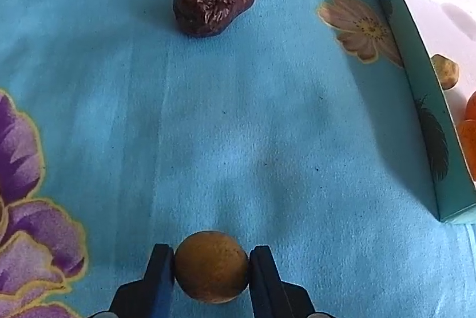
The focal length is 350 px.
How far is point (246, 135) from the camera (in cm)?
16.3
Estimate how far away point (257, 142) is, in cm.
16.2
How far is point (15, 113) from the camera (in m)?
0.15
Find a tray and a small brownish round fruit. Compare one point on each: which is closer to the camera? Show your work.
Tray: pixel (437, 15), depth: about 24.1 cm
Small brownish round fruit: pixel (212, 263), depth: about 10.7 cm
Compare the depths: 10.7 < 24.1
Closer to the camera: small brownish round fruit
